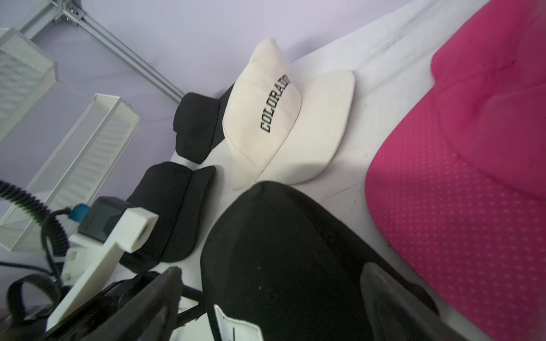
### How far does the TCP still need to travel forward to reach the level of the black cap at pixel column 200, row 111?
40.6 cm.

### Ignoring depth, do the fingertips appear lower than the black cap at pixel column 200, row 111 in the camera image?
Yes.

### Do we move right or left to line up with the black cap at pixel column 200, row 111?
Left.

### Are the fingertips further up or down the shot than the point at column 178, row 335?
Up.

